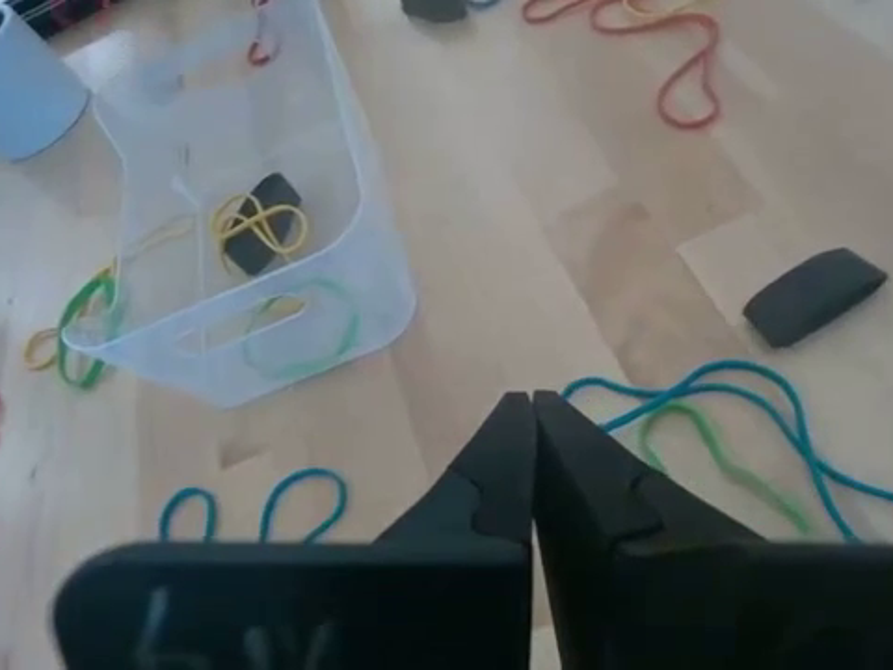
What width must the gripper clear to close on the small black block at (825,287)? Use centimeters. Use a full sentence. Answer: To fit around the small black block at (825,287), the fingers should spread 2.4 cm.
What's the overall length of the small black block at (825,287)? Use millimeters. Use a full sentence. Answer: The estimated length of the small black block at (825,287) is 49 mm.
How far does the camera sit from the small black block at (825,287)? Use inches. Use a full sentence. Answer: In this image, the depth of the small black block at (825,287) is roughly 9.1 in.
